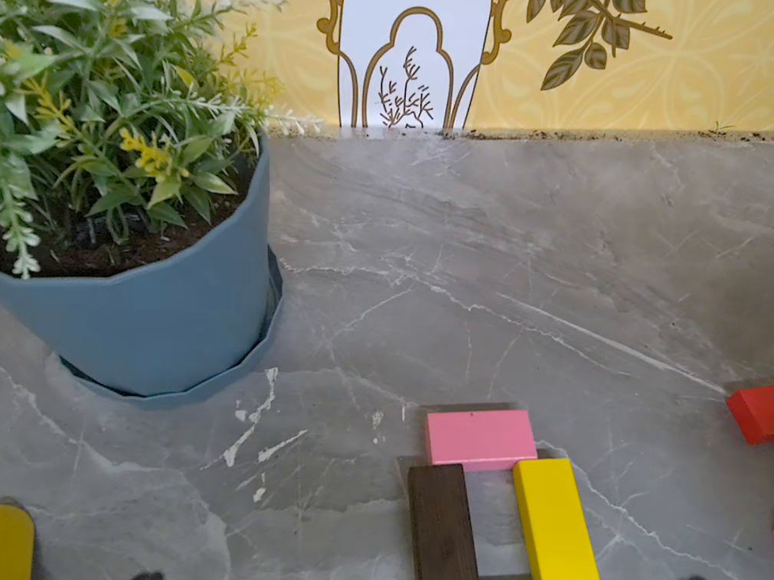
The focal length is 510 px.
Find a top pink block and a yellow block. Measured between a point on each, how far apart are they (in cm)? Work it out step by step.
Top pink block: at (484, 441), depth ≈ 28.7 cm
Yellow block: at (555, 530), depth ≈ 26.3 cm
Gap across the image ≈ 5.0 cm
Depth gap = 28.7 - 26.3 = 2.4 cm
Total distance = sqrt(gap across the image^2 + depth gap^2) = sqrt(5.0^2 + 2.4^2) = 5.5 cm
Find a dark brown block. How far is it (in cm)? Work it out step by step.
Position in the image: (448, 578)
Edge pixels: (412, 534), (471, 528)
Apparent span = sqrt((471 - 412)^2 + (534 - 528)^2) = 59 px
Real span ≈ 3.0 cm
Depth = focal length * real span / apparent span = 510 * 3.0 / 59 = 25.9 cm
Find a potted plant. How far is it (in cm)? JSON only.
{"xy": [44, 96], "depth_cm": 16.4}
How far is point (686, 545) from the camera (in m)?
0.28
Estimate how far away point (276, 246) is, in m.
0.37
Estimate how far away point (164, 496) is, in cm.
26.7
